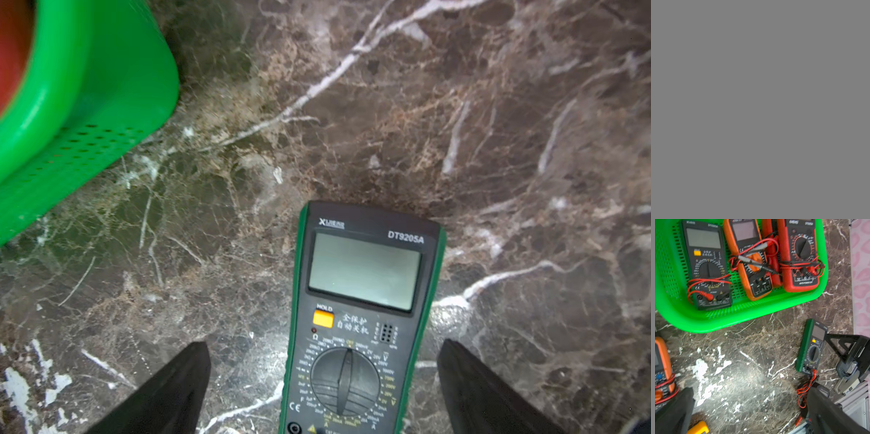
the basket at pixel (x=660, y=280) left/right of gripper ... left
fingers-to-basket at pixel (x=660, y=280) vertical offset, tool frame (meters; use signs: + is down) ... -0.065
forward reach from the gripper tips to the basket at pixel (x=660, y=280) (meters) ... 0.122
